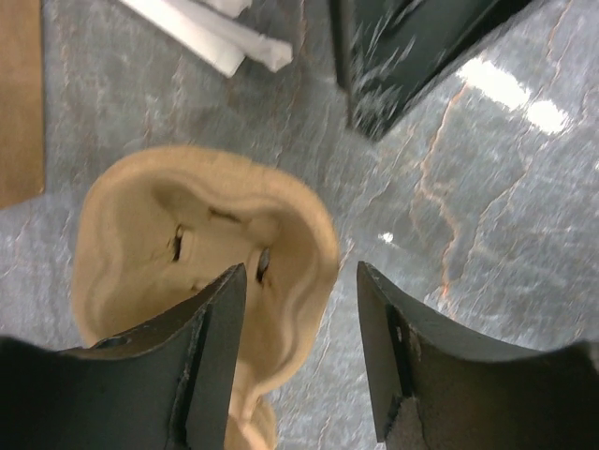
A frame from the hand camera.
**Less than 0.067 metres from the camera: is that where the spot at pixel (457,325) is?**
No

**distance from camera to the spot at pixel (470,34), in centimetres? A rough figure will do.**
10 centimetres

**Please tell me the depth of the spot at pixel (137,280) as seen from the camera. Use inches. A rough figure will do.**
6 inches

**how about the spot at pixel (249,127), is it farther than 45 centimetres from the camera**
No

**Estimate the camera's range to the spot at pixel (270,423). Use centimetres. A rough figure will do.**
19 centimetres

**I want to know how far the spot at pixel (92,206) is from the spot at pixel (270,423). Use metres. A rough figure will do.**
0.14 metres

